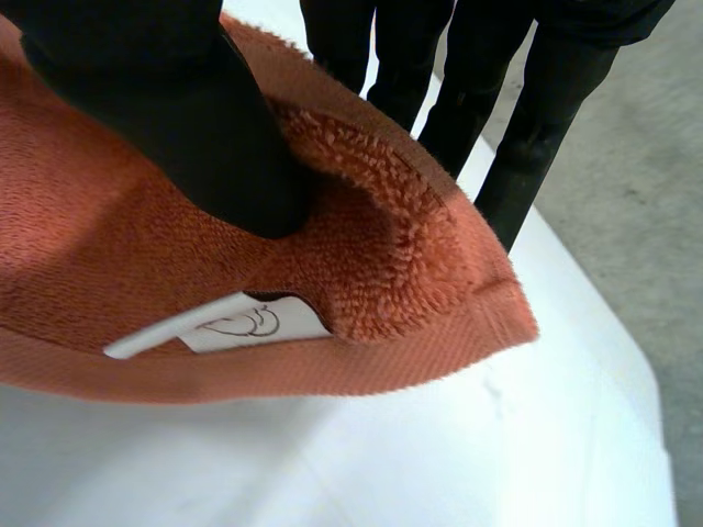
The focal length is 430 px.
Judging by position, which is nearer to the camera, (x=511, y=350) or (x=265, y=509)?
(x=265, y=509)

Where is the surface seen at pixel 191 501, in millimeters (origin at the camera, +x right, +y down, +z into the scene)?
(-57, 88, 155)

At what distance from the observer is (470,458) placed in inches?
10.36

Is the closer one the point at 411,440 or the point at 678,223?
the point at 411,440

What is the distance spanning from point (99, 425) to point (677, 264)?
0.66 meters

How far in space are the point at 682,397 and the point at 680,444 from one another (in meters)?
0.08

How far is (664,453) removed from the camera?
18.37 inches

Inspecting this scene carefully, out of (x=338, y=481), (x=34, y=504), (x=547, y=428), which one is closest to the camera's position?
(x=34, y=504)

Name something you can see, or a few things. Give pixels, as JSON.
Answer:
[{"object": "label", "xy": [246, 323]}]

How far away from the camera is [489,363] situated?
12.92 inches

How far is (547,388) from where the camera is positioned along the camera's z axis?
370mm

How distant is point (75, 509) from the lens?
5.26 inches

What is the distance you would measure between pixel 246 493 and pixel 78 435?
0.215 ft

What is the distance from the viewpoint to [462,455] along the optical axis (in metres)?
0.26

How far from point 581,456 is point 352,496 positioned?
0.811ft

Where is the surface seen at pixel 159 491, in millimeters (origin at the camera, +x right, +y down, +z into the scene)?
(-66, 81, 150)

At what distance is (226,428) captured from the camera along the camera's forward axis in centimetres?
17.7

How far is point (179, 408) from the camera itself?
16.8 cm
